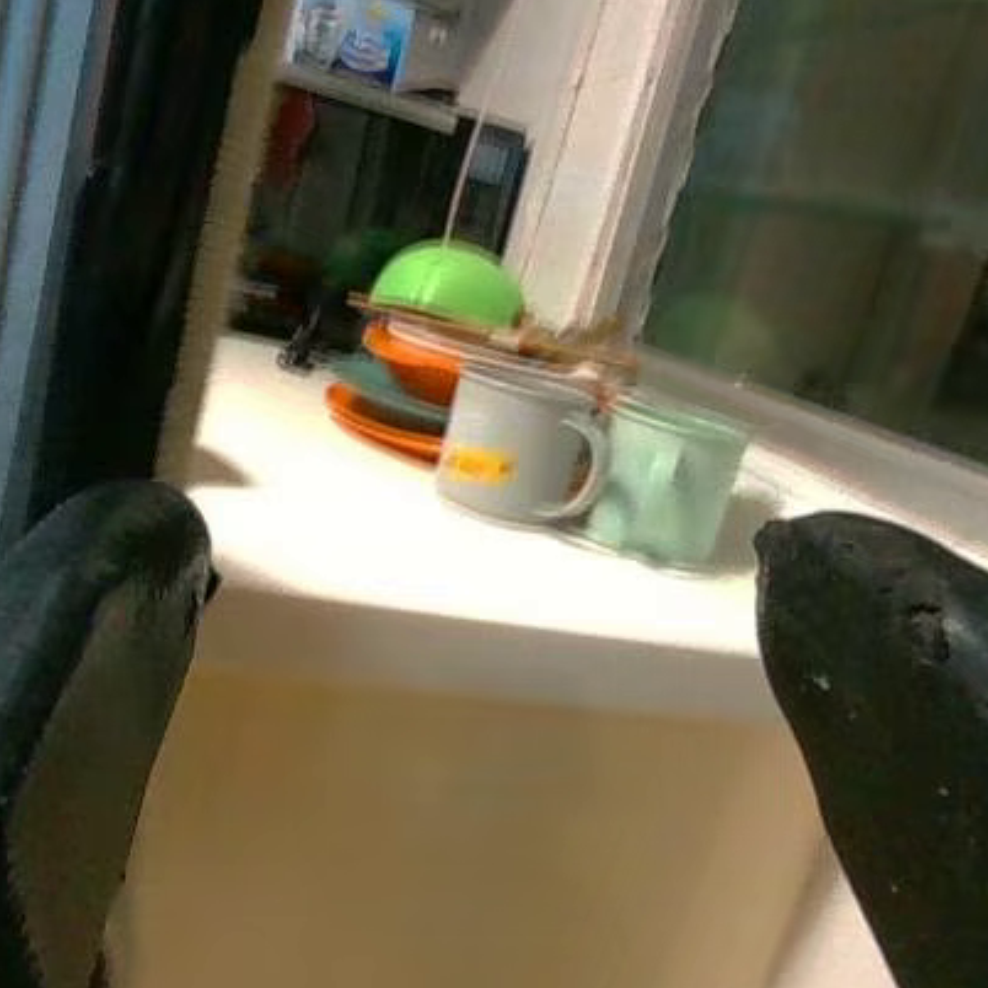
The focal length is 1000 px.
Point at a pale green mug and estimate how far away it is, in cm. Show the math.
Location: (664, 492)
Edge pixels: (607, 468), (728, 500)
Size in the image = sqrt((728 - 607)**2 + (500 - 468)**2) = 125 px
Physical size ~ 7.0 cm
Distance from the camera = focal length * physical size / size in the image = 1000 * 7.0 / 125 = 56.0 cm
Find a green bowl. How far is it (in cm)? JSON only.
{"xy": [441, 278], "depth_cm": 84.3}
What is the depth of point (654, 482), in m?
0.522
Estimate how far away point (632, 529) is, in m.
0.536
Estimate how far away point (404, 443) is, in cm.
64.1
